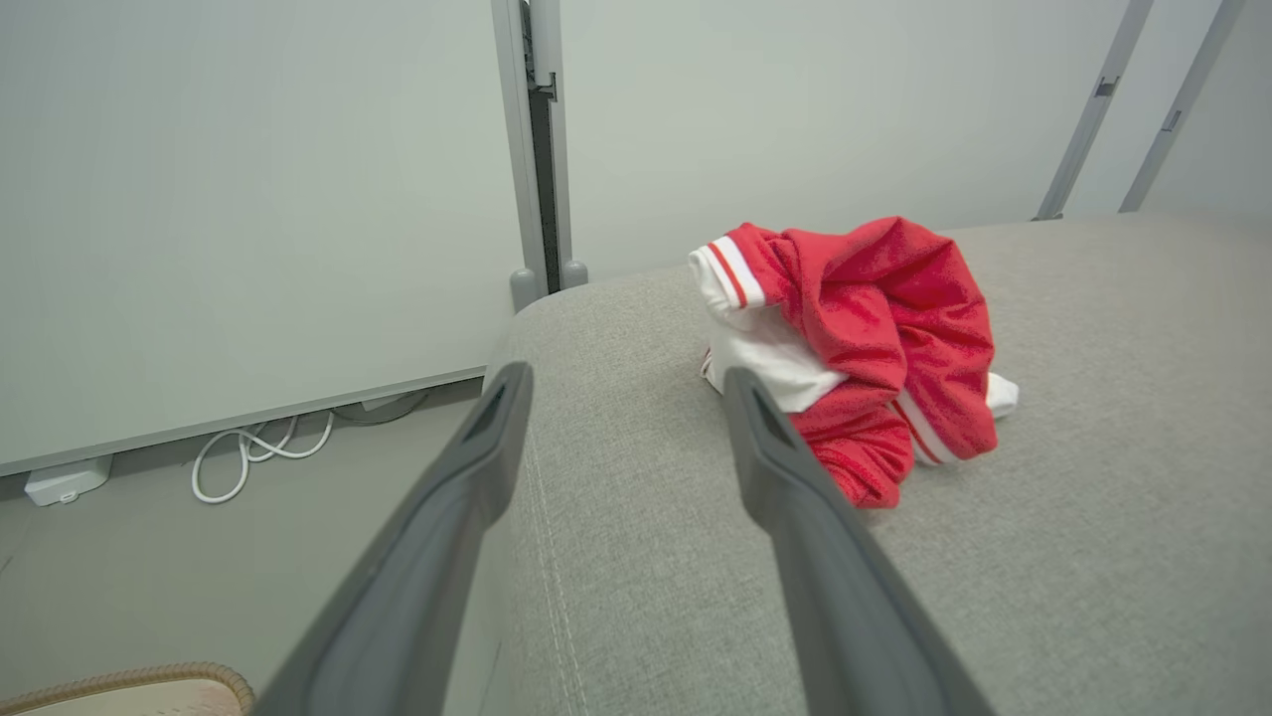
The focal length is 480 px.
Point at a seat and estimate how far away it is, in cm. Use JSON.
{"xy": [1094, 548], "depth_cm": 20.6}
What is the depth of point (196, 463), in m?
0.712
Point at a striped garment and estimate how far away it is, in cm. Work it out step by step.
Location: (874, 339)
Endpoints: (785, 230), (914, 464)
Size in pixels = √((914 − 785)² + (464 − 230)²) = 267 px
True size ≈ 12.5 cm
Depth = focal length × true size ÷ size in pixels = 480 × 12.5 ÷ 267 = 22.5 cm
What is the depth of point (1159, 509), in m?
0.219
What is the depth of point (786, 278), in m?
0.220
